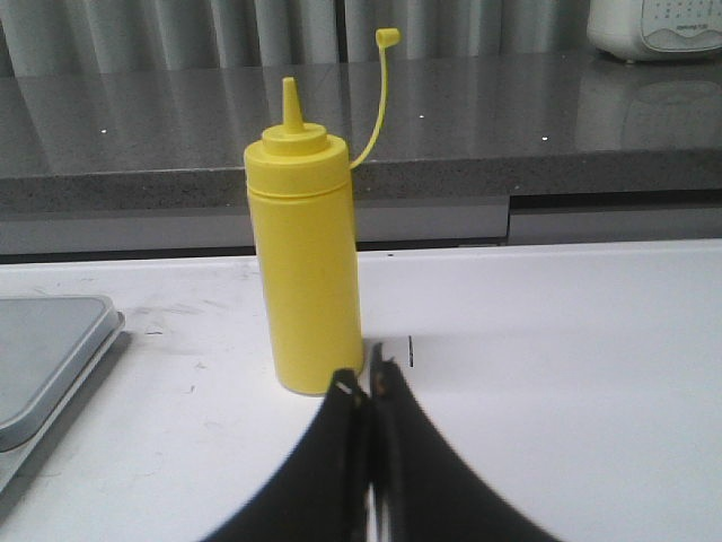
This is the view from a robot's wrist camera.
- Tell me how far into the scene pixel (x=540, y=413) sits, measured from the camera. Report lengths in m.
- The camera is 0.348m from pixel (x=540, y=413).
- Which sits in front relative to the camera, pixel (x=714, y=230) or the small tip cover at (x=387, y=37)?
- The small tip cover at (x=387, y=37) is closer.
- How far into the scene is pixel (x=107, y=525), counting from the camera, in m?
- Looks like 0.296m.
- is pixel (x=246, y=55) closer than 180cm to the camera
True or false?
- true
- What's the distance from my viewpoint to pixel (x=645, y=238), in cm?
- Looks like 54.9cm.
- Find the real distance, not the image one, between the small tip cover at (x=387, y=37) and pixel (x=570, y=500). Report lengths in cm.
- About 27.2cm, straight-line.
